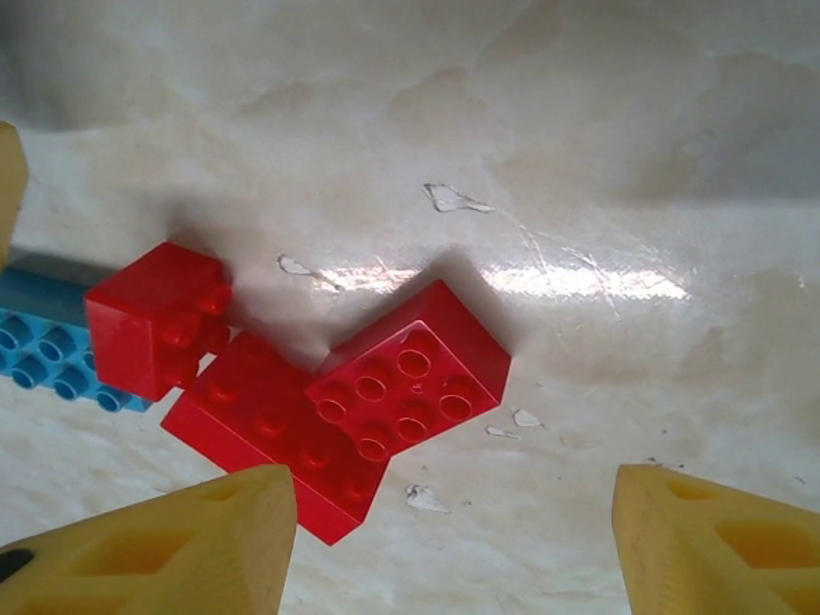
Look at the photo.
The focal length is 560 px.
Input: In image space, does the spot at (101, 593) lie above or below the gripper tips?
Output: The spot at (101, 593) appears below the gripper tips in the picture.
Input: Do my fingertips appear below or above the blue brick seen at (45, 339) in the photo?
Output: In the photo, the fingertips are below the blue brick seen at (45, 339).
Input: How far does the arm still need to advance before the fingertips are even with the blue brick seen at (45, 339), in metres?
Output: About 0.073 metres along the axis.
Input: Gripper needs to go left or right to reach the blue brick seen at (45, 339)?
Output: Confirmed: left.
